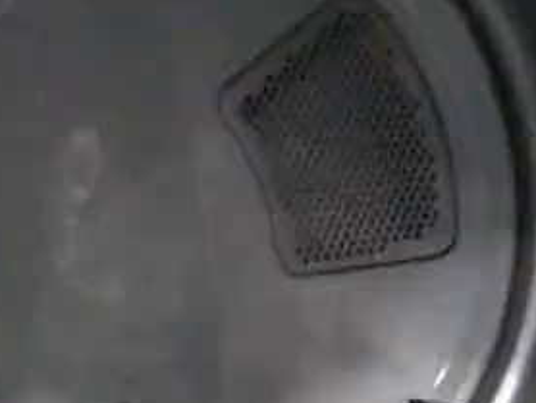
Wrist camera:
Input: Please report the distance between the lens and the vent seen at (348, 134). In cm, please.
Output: That's 55.5 centimetres.
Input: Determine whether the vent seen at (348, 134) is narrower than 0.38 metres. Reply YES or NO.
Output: YES
